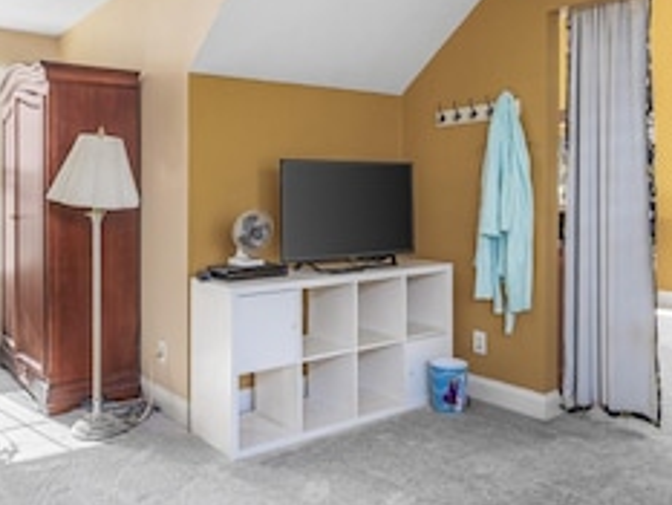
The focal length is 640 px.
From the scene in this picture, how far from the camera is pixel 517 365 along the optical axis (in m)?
3.83

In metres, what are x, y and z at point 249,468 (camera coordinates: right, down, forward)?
(-0.44, 0.96, 2.96)

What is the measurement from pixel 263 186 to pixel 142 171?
76 centimetres

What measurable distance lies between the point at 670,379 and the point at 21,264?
13.9 feet

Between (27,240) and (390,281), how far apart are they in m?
2.25

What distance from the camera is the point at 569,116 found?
3.66m

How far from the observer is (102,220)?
354cm

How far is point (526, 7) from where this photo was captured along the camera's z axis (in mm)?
3657

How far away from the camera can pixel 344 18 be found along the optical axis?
3.44 meters

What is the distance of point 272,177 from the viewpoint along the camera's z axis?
12.0 feet

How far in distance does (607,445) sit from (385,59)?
240 centimetres

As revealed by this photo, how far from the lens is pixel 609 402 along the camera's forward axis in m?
3.69

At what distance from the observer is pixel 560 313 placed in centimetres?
379

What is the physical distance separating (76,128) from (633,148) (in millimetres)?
3026

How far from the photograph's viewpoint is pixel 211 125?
3351mm

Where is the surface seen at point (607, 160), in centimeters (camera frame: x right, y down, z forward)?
(137, -52, 354)

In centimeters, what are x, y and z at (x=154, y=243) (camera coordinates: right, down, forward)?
(-110, -7, 361)

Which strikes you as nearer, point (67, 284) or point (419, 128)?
point (67, 284)

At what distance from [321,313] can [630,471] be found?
1610 mm

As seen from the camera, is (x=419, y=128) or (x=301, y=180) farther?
(x=419, y=128)
